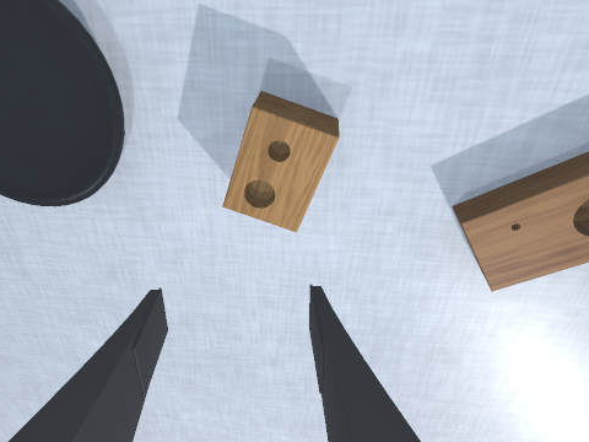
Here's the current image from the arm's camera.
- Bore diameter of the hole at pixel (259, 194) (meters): 0.018 metres
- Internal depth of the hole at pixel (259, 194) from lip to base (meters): 0.010 metres
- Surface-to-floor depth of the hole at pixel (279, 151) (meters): 0.010 metres
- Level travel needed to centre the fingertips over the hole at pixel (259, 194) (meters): 0.024 metres
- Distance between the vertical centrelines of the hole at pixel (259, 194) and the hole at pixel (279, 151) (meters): 0.028 metres
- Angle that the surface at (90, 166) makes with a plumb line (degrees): 66°
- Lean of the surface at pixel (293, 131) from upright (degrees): 90°
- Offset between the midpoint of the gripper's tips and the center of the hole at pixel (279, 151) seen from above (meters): 0.004 metres
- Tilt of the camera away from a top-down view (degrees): 33°
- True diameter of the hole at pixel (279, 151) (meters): 0.012 metres
